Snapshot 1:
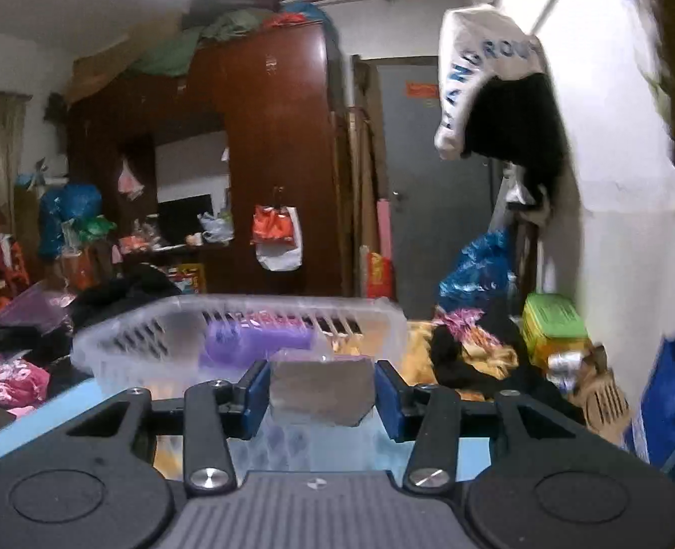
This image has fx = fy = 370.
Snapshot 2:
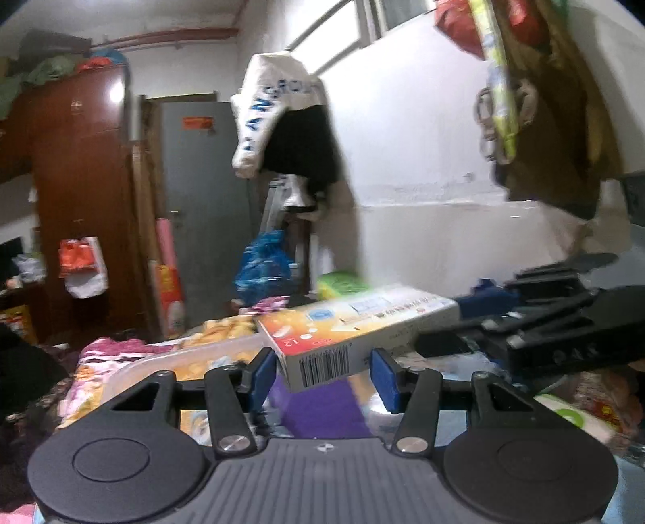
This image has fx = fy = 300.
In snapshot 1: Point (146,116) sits 2.61 m from the camera.
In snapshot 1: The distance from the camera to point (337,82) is 2.53 m.
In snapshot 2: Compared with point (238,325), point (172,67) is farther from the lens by 0.90 m.
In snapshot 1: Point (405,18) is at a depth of 2.54 m.
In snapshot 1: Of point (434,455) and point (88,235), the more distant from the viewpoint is point (88,235).
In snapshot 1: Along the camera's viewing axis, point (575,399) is 0.82 m out.
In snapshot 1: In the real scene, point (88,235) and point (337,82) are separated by 2.32 m, point to point.
